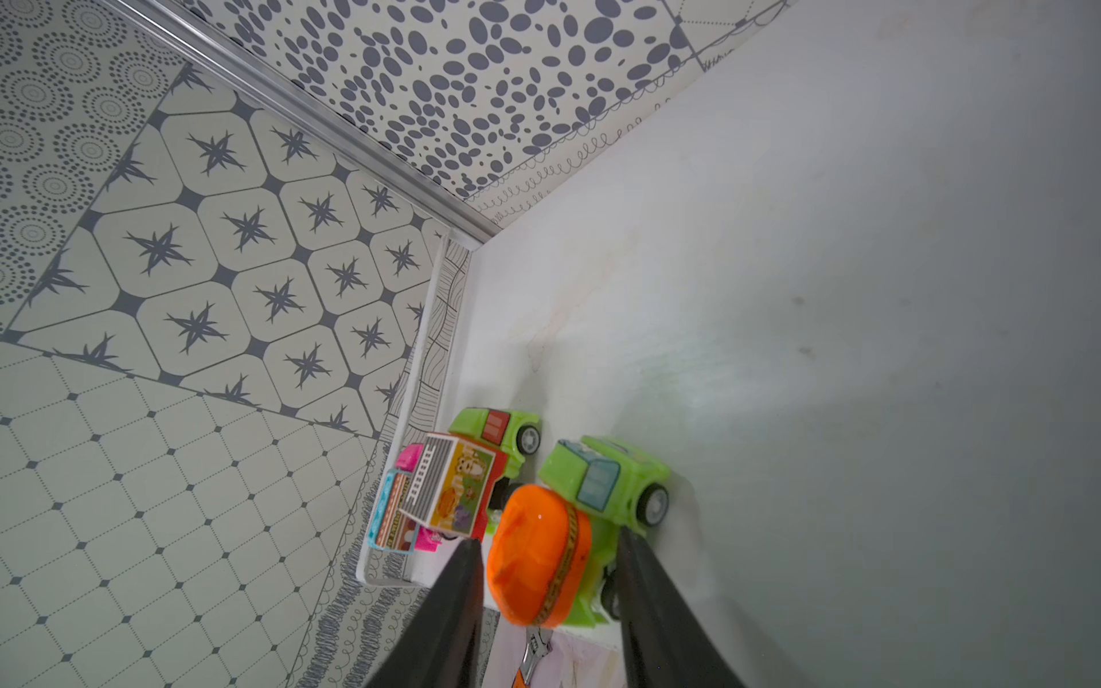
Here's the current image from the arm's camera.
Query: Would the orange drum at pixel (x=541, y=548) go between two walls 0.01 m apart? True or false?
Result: false
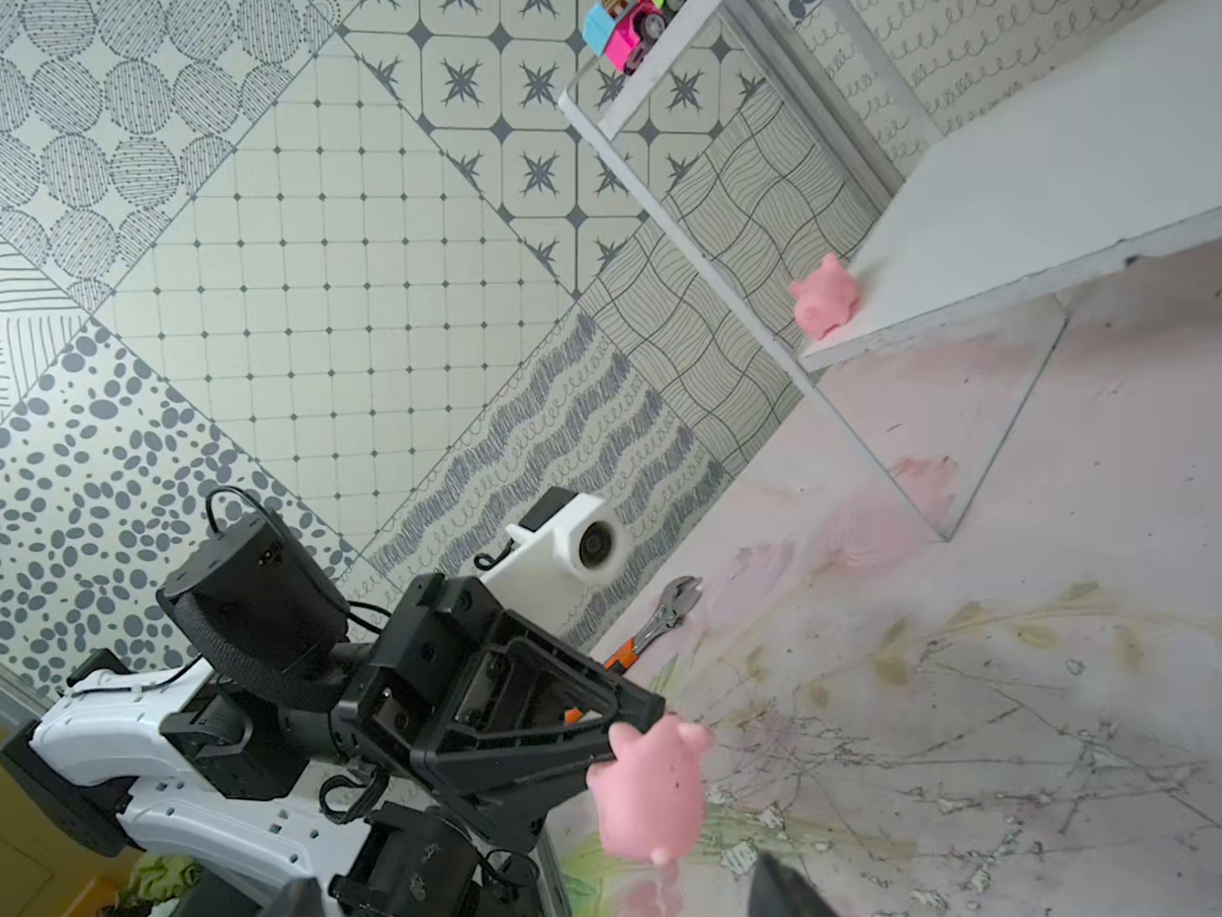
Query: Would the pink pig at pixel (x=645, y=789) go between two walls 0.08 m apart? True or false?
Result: true
